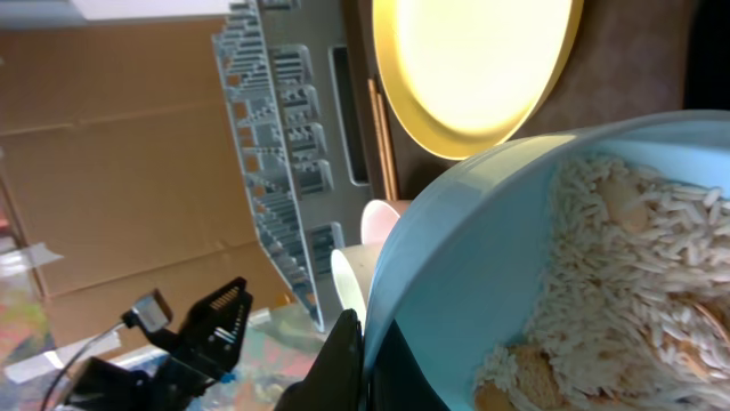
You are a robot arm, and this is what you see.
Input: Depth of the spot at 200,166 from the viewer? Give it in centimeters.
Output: It's 96.8 cm away.
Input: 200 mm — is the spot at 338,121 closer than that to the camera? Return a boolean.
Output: False
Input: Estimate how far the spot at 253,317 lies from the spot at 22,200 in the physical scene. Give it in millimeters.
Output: I'd say 627 mm.
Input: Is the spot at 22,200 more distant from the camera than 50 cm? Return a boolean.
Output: True
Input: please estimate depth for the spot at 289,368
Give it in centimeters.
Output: 110.7 cm from the camera.
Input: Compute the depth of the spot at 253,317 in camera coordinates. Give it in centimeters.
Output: Around 106.1 cm.
